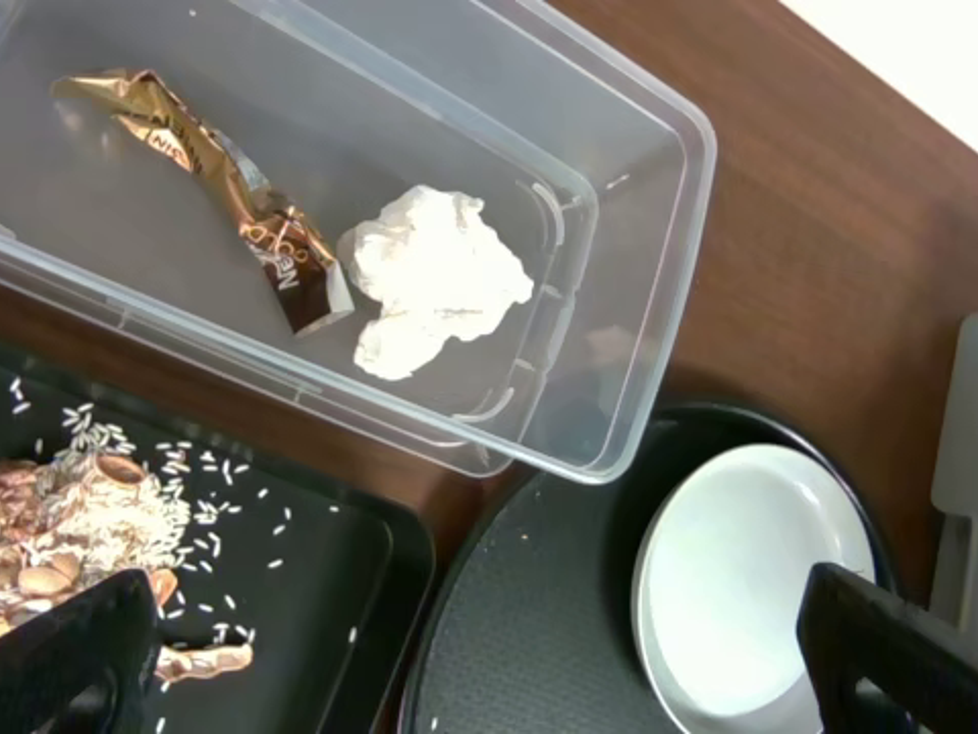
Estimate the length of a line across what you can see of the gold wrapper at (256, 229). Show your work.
Physical size ~ 14.0 cm
Edge pixels: (98, 74), (342, 314)
Size in the image = sqrt((342 - 98)**2 + (314 - 74)**2) = 342 px
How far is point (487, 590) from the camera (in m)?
0.36
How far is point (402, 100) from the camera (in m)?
0.37
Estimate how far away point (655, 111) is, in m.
0.32
